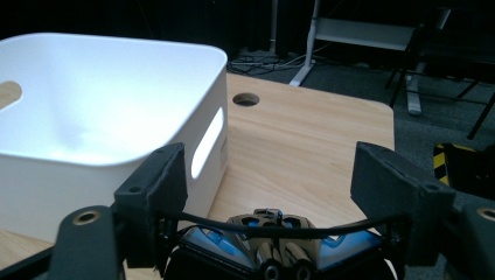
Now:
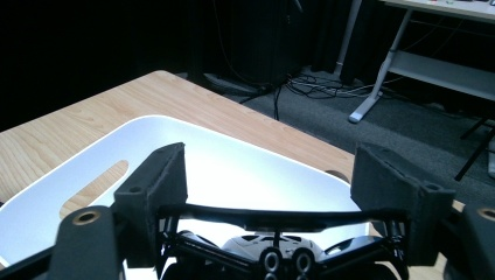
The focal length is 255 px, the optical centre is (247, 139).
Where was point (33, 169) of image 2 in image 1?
out of view
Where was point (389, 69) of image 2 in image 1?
[315, 36]
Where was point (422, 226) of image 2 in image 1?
on the gripper
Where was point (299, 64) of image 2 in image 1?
[235, 46]
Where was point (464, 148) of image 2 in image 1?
[388, 96]
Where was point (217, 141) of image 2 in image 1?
[107, 47]
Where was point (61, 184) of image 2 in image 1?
out of view
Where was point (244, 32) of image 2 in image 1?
[172, 17]
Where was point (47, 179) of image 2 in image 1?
out of view
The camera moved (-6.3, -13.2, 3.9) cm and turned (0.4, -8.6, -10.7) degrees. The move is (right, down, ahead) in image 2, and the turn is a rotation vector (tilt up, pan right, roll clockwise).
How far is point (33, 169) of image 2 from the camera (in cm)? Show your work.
Same point in image 1: out of view, so can't triangulate
Depth by eye: about 41.1 cm
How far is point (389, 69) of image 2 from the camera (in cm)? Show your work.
Same point in image 1: (315, 36)
Lens distortion: small
Corrected for the turn = (315, 36) rotated by (-0.4, 8.6, 10.7) degrees = (377, 51)
Parallax in y = 51 - 69 = -18 px
Pixels from centre = 51 - 139 = -88 px
Depth = (focal length * move down - pixels from centre * move ahead) / parallax = (255 * (-13.2) - (-88) * 3.9) / (-18) = (-3366 - (-343.2)) / (-18) = -3022.8 / (-18) = 167.9 cm
